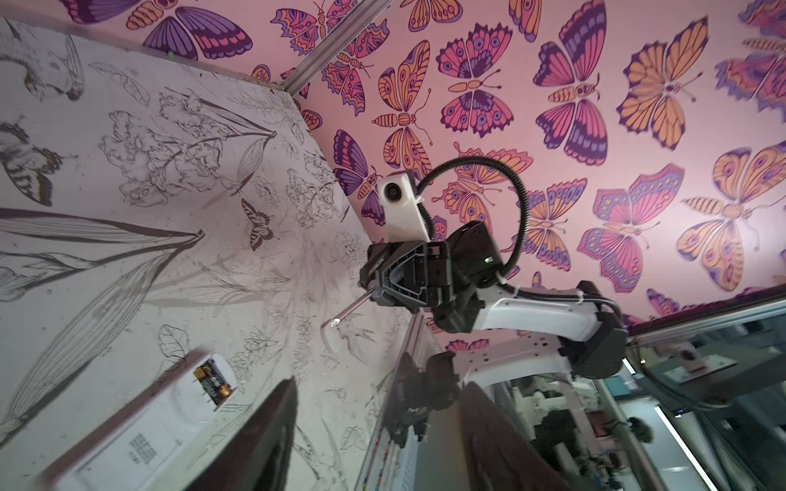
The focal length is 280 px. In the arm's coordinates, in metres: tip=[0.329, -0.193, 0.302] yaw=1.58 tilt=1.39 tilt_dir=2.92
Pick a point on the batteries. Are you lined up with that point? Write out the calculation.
Batteries: at (213, 381)
Where the gripper would land if lowered straight down: (73, 489)
Error right in the picture ≈ 0.066 m
Error up in the picture ≈ 0.093 m
Picture right, in the arm's axes = (cos(yaw), sin(yaw)) = (cos(1.58), sin(1.58)) = (-0.009, 1.000)
Picture up, in the arm's axes = (-sin(yaw), cos(yaw)) = (-1.000, -0.009)
Move = error right × picture right + error up × picture up = 0.066 × (-0.009, 1.000) + 0.093 × (-1.000, -0.009) = (-0.094, 0.065) m
New position = tip + move = (0.329, -0.193) + (-0.094, 0.065) = (0.235, -0.128) m
Length of the move = √((-0.094)² + 0.065²) = 0.114 m
Lined up (within 0.02 m)? 0.114 ≥ 0.02, so no
